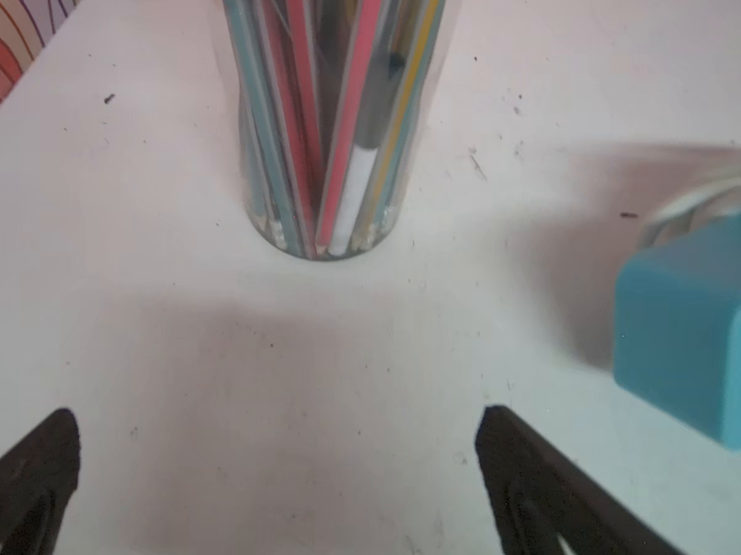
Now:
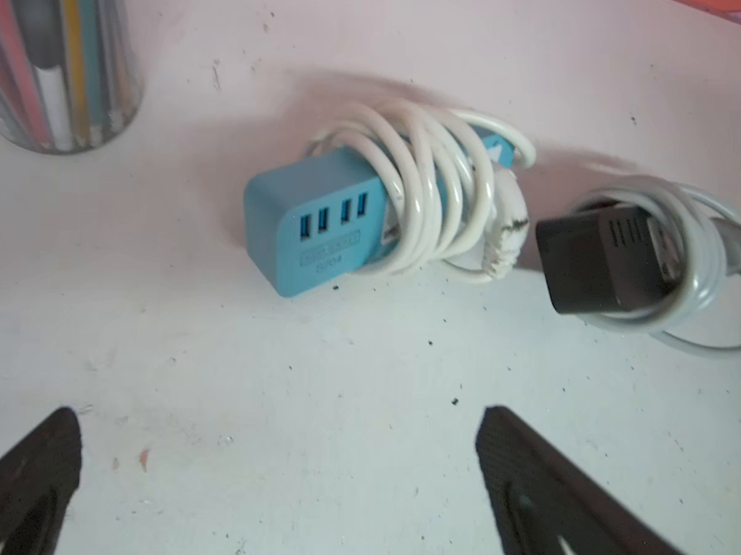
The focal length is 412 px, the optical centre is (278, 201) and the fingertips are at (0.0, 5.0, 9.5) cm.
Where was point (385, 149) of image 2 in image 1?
out of view
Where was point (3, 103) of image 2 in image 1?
[292, 201]
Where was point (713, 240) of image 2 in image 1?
out of view
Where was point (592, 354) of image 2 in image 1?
out of view
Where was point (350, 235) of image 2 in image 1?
out of view
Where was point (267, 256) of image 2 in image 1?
[700, 379]
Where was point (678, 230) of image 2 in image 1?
out of view
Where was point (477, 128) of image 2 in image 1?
out of view
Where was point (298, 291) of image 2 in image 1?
out of view
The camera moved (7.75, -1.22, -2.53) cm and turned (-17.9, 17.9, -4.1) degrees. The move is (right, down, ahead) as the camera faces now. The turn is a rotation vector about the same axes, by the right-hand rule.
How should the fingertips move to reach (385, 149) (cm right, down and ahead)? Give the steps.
Match in image 1: out of view, so can't triangulate
Estimated depth ≈ 18.9 cm
Right of the camera ≈ 4.9 cm
Down from the camera ≈ -2.2 cm
Offset = (right, down, depth) − fingertips = (4.9, -2.2, 18.9) − (0.0, 5.0, 9.5) = (4.9, -7.2, 9.4) cm
If I closed now, would that point be between the fingertips? no
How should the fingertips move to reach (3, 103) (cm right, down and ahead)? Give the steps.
Match in image 1: (292, 201)
Lens distortion: small
Corrected for the turn = (292, 201) rotated by (17.9, -17.9, 4.1) degrees = (161, 60)
Disparity in x = 161 − 3 = 158 px
Pixels from centre = 161 − 278 = -117 px
Depth = (focal length × move right − pixels from centre × move ahead) / disparity = (412 × 7.75 − (-117) × (-2.53)) / 158 = (3193 − 296.01) / 158 = 2896.99 / 158 = 18.3 cm
Right of the camera ≈ -12.2 cm
Down from the camera ≈ -4.1 cm
Offset = (right, down, depth) − fingertips = (-12.2, -4.1, 18.3) − (0.0, 5.0, 9.5) = (-12.2, -9.1, 8.8) cm
If I closed now, would that point be between the fingertips? no
